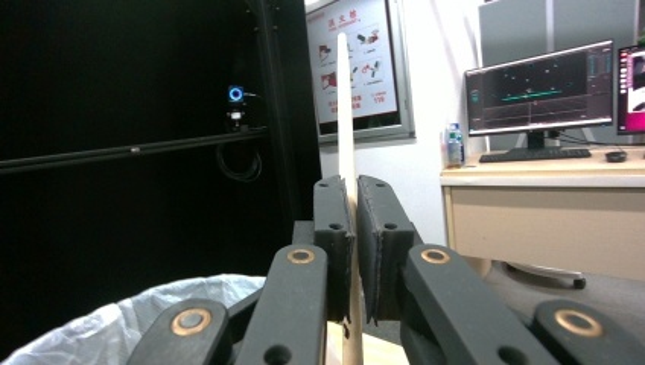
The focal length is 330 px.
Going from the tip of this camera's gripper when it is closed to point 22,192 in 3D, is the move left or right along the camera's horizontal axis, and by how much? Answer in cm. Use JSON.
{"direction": "left", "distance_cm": 98.2}

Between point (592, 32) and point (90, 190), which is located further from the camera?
point (592, 32)

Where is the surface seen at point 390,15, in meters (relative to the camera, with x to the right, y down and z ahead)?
(0.309, -0.750, 1.485)

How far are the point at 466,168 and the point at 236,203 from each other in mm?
1132

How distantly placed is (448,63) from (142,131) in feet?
4.62

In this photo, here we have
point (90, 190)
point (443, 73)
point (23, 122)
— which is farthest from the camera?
point (443, 73)

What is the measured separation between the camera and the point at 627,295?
5.238ft

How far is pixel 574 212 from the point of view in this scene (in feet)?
4.09

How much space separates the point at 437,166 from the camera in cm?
153.7

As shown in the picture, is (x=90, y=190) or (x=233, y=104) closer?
(x=90, y=190)

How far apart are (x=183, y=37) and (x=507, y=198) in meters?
1.55

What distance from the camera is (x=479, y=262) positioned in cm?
185.4

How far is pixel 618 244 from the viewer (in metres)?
1.18

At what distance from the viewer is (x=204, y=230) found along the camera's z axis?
61.61 inches

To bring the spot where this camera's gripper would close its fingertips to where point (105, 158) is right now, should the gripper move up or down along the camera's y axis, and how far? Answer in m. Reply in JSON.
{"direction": "up", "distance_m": 0.092}

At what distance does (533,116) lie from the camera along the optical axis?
61.70 inches

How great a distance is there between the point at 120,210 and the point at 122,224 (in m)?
0.06

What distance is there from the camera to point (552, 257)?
1.33 metres

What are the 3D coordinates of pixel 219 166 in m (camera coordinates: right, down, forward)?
(-0.491, -0.075, 1.596)

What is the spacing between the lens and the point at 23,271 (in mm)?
1079

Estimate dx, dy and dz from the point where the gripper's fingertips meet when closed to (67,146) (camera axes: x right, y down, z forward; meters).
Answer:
(-0.895, -0.130, 1.032)

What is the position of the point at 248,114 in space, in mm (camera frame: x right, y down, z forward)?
(-367, -339, 1666)

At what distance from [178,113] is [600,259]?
1778mm

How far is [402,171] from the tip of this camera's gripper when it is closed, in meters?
1.59

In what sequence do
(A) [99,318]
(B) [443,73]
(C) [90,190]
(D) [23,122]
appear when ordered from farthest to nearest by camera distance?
(B) [443,73] → (C) [90,190] → (D) [23,122] → (A) [99,318]

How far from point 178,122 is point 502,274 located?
195.2cm

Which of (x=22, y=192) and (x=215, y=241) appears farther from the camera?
(x=215, y=241)
